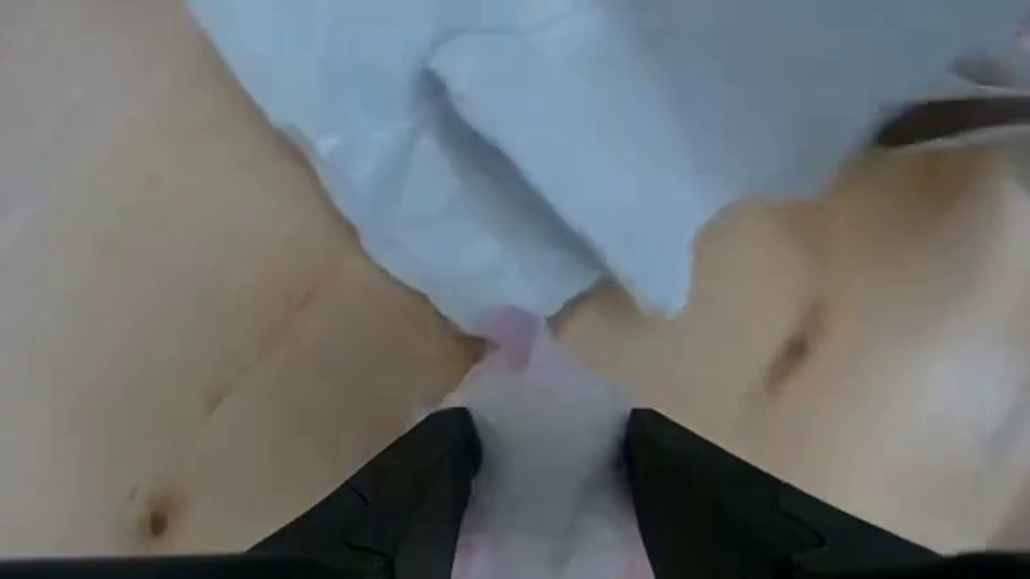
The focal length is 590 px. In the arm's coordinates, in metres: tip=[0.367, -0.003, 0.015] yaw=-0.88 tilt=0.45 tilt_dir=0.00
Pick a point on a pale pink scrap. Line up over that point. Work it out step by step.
Pale pink scrap: at (534, 437)
Going straight down, the gripper lands at: (548, 436)
Error right in the image ≈ -0.003 m
Error up in the image ≈ 0.000 m
Image right, in the arm's axes = (cos(yaw), sin(yaw)) = (cos(-0.88), sin(-0.88)) = (0.637, -0.771)
Image up, in the arm's axes = (-sin(yaw), cos(yaw)) = (0.771, 0.637)
Move = error right × image right + error up × image up = -0.003 × (0.637, -0.771) + 0.000 × (0.771, 0.637) = (-0.002, 0.002) m
Target = tip + move = (0.367, -0.003) + (-0.002, 0.002) = (0.365, -0.001) m
Distance to move = √((-0.002)² + 0.002²) = 0.003 m
Lined up before the move (within 0.02 m)? 0.003 < 0.02, so yes
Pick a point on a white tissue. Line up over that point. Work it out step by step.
White tissue: at (638, 147)
Going straight down, the gripper lands at: (548, 436)
Error right in the image ≈ 0.020 m
Error up in the image ≈ 0.055 m
Image right, in the arm's axes = (cos(yaw), sin(yaw)) = (cos(-0.88), sin(-0.88)) = (0.637, -0.771)
Image up, in the arm's axes = (-sin(yaw), cos(yaw)) = (0.771, 0.637)
Move = error right × image right + error up × image up = 0.020 × (0.637, -0.771) + 0.055 × (0.771, 0.637) = (0.055, 0.020) m
Target = tip + move = (0.367, -0.003) + (0.055, 0.020) = (0.422, 0.017) m
Distance to move = √(0.055² + 0.020²) = 0.059 m
Lined up before the move (within 0.02 m)? 0.059 ≥ 0.02, so no
